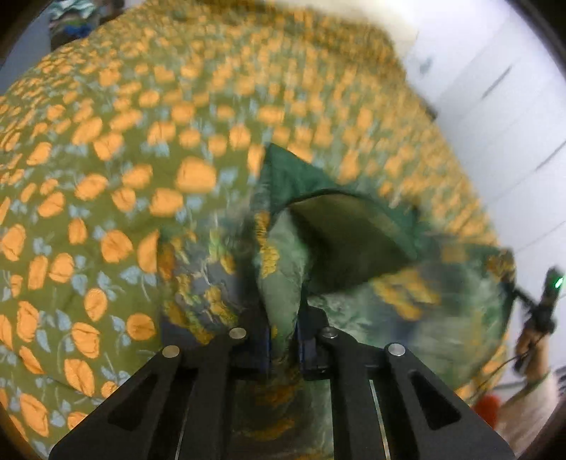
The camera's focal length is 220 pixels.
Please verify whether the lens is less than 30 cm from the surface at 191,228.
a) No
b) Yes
b) Yes
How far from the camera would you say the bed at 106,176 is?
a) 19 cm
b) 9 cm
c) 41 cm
a) 19 cm
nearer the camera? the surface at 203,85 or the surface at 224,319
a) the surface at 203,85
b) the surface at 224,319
b) the surface at 224,319
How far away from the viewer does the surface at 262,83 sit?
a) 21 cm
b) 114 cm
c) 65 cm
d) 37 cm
d) 37 cm
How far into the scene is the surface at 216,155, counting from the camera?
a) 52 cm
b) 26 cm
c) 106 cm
b) 26 cm
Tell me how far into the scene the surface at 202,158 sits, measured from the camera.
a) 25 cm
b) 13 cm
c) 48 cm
a) 25 cm
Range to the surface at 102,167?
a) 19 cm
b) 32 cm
a) 19 cm
